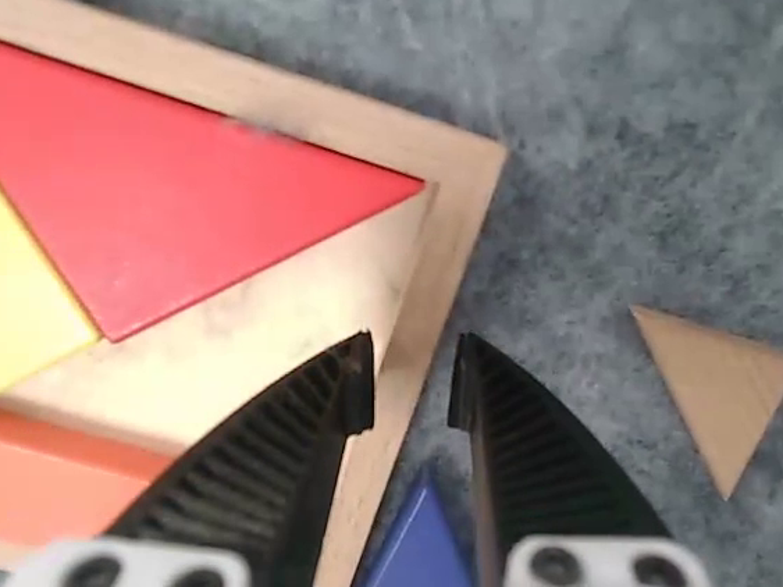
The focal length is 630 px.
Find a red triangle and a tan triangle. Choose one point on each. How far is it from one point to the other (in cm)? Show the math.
Red triangle: pixel (170, 198), depth ≈ 11.8 cm
Tan triangle: pixel (721, 392), depth ≈ 12.8 cm
Difference across the image ≈ 11.4 cm
Depth difference = 12.8 − 11.8 = 1.0 cm
Total distance = √(difference across the image² + depth difference²) = √(11.4² + 1.0²) = 11.4 cm
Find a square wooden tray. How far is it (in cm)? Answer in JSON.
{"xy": [448, 239], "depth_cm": 12.1}
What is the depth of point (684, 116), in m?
0.122
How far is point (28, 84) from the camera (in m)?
0.113
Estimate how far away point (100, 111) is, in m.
0.114
